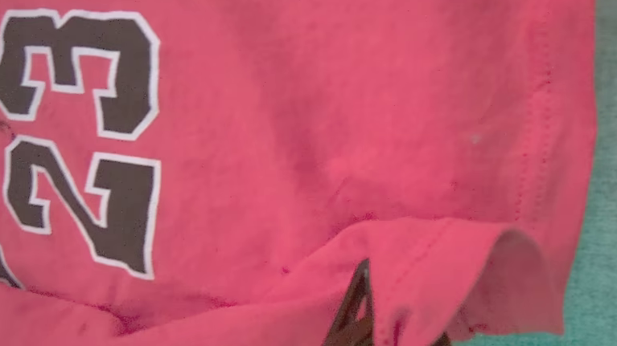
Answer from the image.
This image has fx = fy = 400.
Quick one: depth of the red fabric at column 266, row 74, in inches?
Measured from the camera, the red fabric at column 266, row 74 is 5.5 in away.
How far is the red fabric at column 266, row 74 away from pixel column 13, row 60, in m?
The 3D distance between the red fabric at column 266, row 74 and pixel column 13, row 60 comes to 0.119 m.
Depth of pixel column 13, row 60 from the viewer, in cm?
The camera is separated from pixel column 13, row 60 by 18.9 cm.
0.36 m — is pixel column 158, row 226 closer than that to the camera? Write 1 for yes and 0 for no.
1
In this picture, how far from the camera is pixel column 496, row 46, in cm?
In this image, the depth of pixel column 496, row 46 is roughly 11.1 cm.
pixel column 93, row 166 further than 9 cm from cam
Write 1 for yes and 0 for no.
1
